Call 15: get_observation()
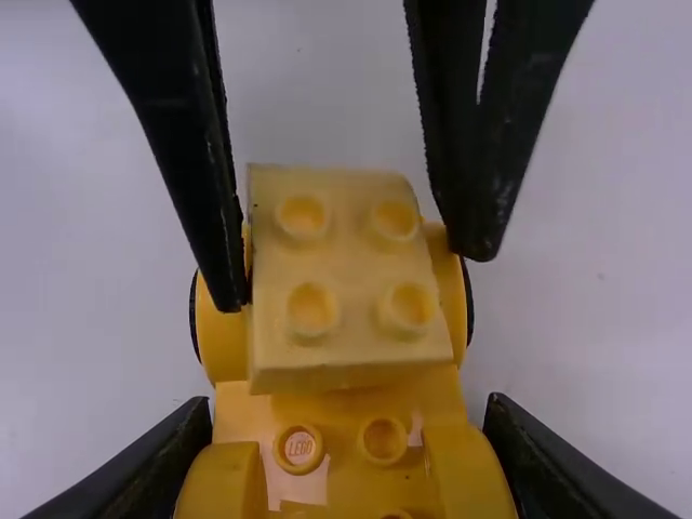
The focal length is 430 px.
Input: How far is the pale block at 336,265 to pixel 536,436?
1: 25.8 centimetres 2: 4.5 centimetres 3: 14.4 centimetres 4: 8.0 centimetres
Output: 2
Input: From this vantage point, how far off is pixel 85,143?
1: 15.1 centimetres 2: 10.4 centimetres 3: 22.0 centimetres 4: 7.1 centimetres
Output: 1
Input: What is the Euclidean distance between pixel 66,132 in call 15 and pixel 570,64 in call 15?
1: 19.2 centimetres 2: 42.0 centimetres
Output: 1
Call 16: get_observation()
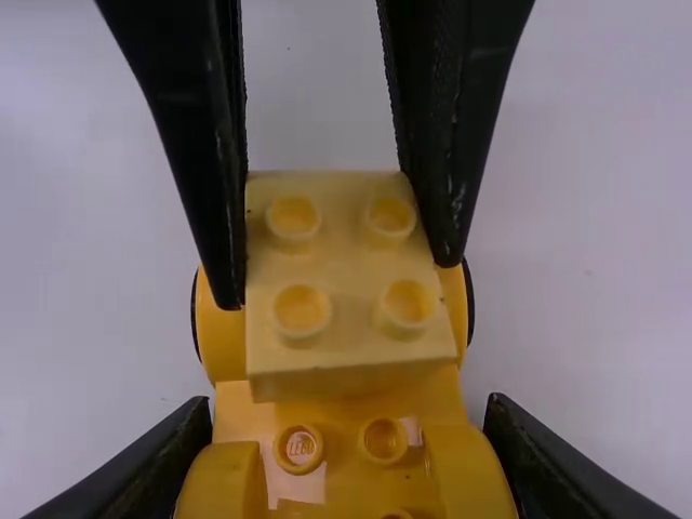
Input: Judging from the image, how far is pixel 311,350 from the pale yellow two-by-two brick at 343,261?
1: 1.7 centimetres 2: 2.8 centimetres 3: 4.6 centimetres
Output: 1
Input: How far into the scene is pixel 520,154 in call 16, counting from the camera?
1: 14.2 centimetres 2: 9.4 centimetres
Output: 1
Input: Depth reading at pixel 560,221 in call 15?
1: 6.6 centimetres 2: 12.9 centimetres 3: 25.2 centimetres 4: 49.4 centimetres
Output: 2
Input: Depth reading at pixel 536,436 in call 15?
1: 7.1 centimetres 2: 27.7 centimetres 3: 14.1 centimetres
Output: 1
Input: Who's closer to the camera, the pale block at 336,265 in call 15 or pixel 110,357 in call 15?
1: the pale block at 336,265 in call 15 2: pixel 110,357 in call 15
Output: 1
